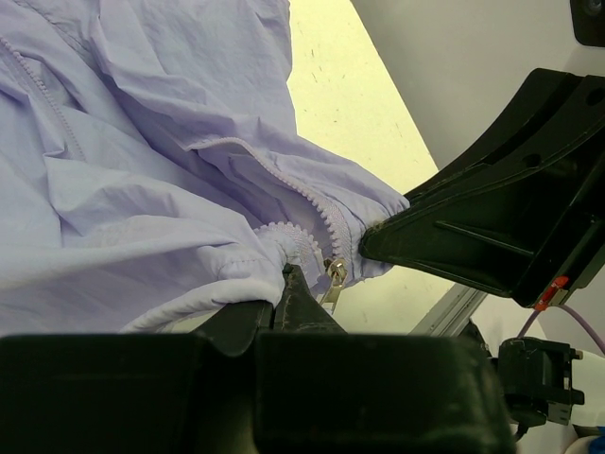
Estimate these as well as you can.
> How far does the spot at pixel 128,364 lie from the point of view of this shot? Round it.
3cm
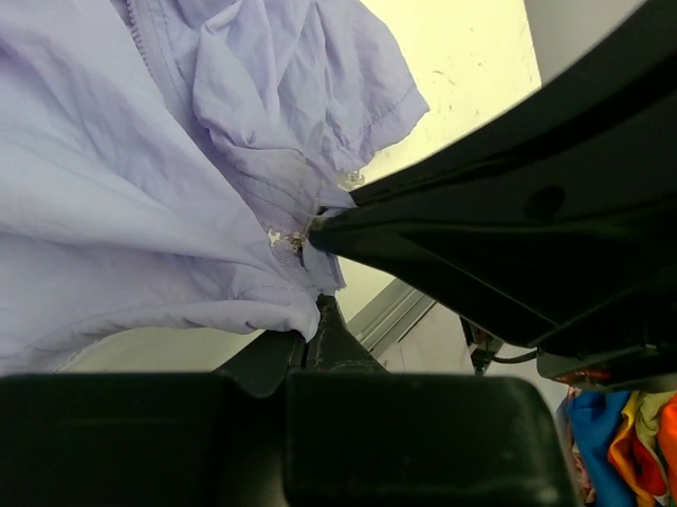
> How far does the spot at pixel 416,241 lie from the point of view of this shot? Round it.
12cm
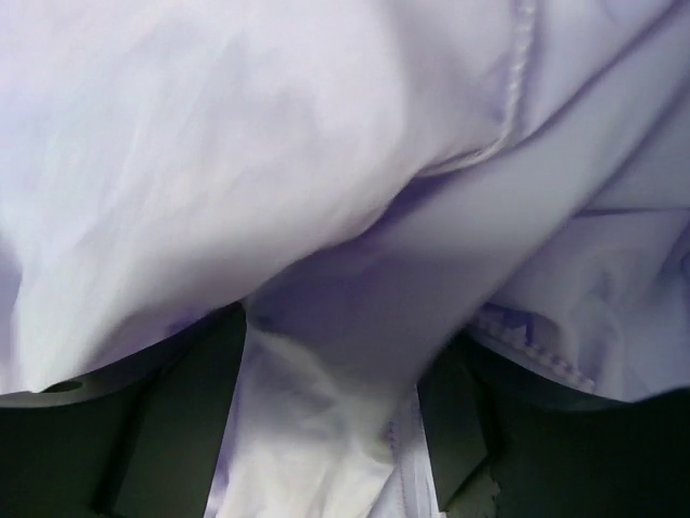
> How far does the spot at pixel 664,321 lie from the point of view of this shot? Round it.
11cm
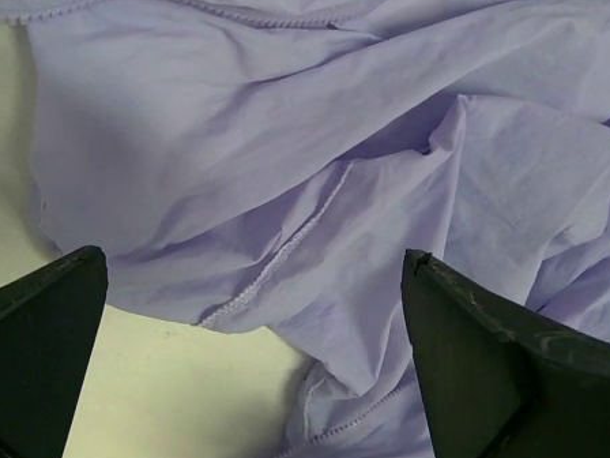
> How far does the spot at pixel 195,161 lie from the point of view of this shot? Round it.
22cm
